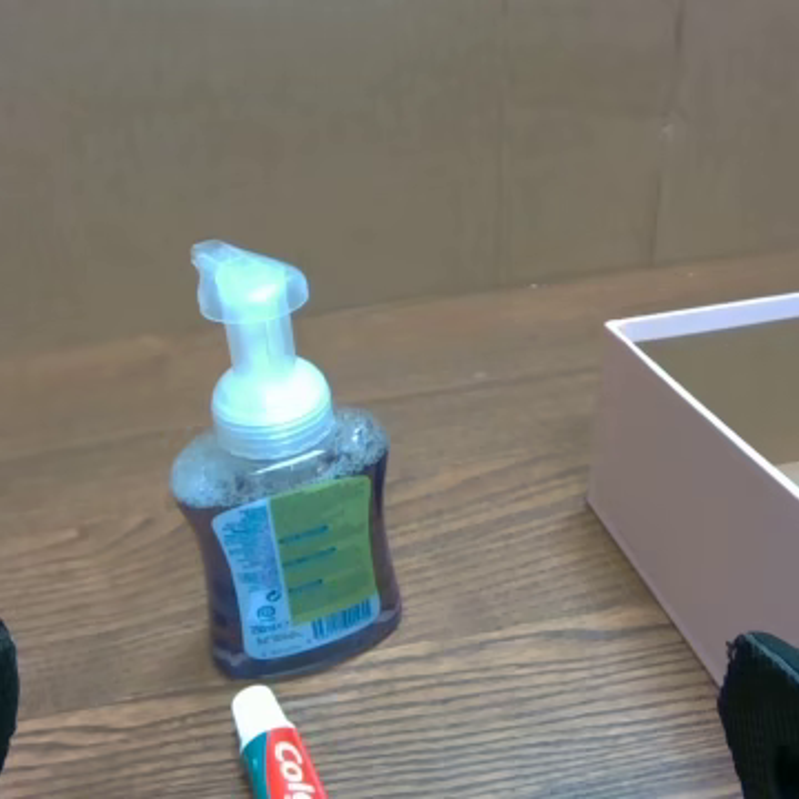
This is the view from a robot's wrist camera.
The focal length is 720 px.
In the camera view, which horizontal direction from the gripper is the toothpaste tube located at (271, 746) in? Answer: Left.
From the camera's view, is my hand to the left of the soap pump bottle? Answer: No.
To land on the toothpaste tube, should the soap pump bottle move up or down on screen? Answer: Down.
